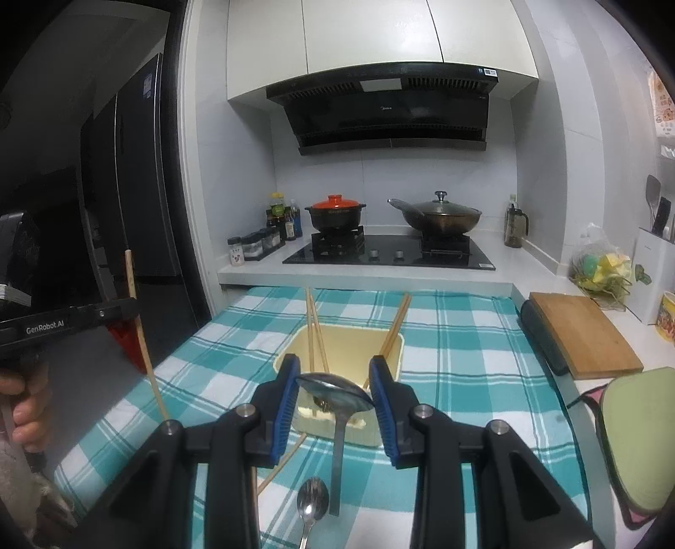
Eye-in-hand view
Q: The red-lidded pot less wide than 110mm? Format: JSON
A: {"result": false}
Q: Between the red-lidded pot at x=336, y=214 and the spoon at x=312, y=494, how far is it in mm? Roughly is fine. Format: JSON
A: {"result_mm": 902}
